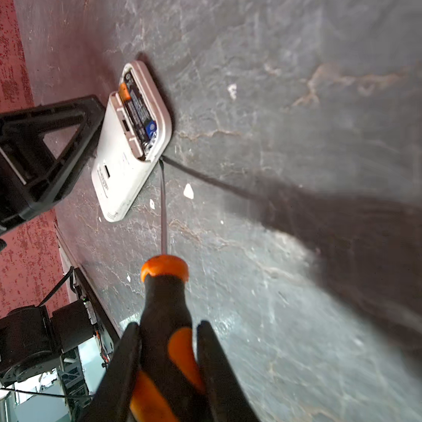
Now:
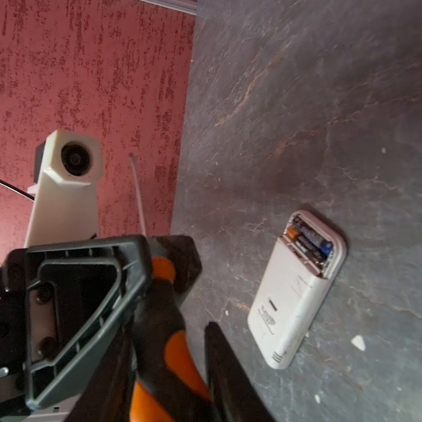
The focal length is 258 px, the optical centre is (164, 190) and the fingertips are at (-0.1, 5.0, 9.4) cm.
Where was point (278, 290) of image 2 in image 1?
[110, 158]
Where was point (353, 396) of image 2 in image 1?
[192, 248]
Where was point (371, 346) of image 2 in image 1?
[197, 189]
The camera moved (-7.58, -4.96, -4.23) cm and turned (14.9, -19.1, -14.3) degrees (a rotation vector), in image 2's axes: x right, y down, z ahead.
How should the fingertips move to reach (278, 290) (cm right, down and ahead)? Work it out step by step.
Match in image 1: (110, 158)
Lens distortion: small
With the camera's turn undone = (110, 158) rotated by (-14.9, 19.1, 14.3) degrees = (198, 224)
Disparity in x = 198 − 278 = -80 px
Pixels from centre = 198 − 164 = 34 px
Depth = (focal length × move right − pixels from centre × move ahead) / disparity = (258 × (-7.58) − 34 × (-4.23)) / (-80) = (-1955.64 − (-143.82)) / (-80) = -1811.82 / (-80) = 22.6 cm
Right of the camera ≈ 10.0 cm
Down from the camera ≈ 8.2 cm
Offset = (right, down, depth) − fingertips = (10.0, 8.2, 22.6) − (-0.1, 5.0, 9.4) = (10.1, 3.2, 13.2) cm
Between the fingers? no
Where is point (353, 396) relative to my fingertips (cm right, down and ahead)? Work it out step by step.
Match in image 1: (192, 248)
Lens distortion: small
With the camera's turn undone = (192, 248) rotated by (-14.9, 19.1, 14.3) degrees = (265, 353)
Disparity in x = 265 − 353 = -88 px
Pixels from centre = 265 − 164 = 101 px
Depth = (focal length × move right − pixels from centre × move ahead) / disparity = (258 × (-7.58) − 101 × (-4.23)) / (-88) = (-1955.64 − (-427.23)) / (-88) = -1528.41 / (-88) = 17.4 cm
Right of the camera ≈ 12.8 cm
Down from the camera ≈ 13.1 cm
Offset = (right, down, depth) − fingertips = (12.8, 13.1, 17.4) − (-0.1, 5.0, 9.4) = (12.9, 8.1, 8.0) cm
Between the fingers? no
